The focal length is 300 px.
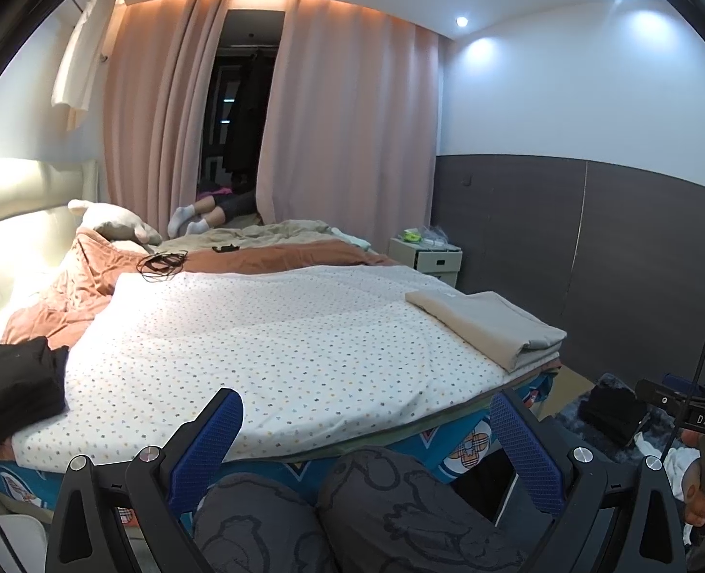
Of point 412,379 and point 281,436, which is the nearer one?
point 281,436

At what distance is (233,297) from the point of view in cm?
96.8

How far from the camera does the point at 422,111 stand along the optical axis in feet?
7.05

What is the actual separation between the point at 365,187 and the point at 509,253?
1.14m

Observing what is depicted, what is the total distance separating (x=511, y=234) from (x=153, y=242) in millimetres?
2220

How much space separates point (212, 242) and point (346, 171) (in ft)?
3.65

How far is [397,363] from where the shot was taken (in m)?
0.62

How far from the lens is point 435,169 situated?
7.991 feet

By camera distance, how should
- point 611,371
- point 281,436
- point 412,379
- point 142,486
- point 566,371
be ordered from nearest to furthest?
1. point 142,486
2. point 281,436
3. point 412,379
4. point 611,371
5. point 566,371

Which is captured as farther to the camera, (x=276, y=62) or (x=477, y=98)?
(x=477, y=98)

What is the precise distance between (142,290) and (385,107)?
2.05 meters

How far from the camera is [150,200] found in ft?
5.30

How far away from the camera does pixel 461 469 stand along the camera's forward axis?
60.5 cm

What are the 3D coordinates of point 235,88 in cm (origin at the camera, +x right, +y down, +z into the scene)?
(-123.1, -207.5, 241.3)

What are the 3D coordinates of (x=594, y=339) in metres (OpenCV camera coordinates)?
(1.313, 0.267, 1.193)

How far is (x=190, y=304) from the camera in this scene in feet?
2.92

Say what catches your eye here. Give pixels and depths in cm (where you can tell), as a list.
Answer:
- crumpled black garment (17, 393)
- coiled black cable (162, 263)
- rumpled orange blanket (72, 287)
- dotted white sheet (275, 335): 71.6 cm

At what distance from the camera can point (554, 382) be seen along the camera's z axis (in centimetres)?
121.9
